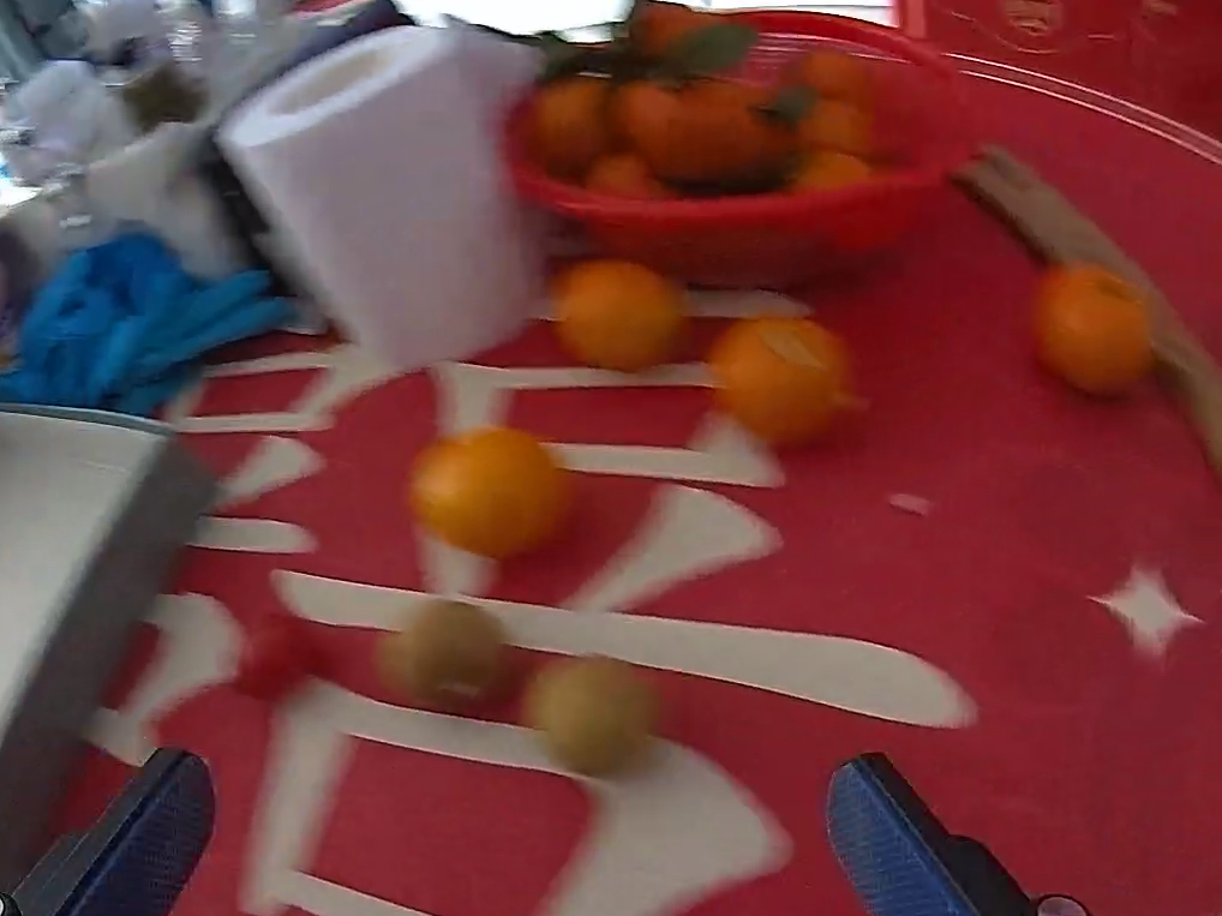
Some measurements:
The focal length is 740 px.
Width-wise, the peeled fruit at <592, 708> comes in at 0.028m.
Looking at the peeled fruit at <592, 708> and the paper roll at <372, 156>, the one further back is the paper roll.
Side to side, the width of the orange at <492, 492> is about 0.041m.
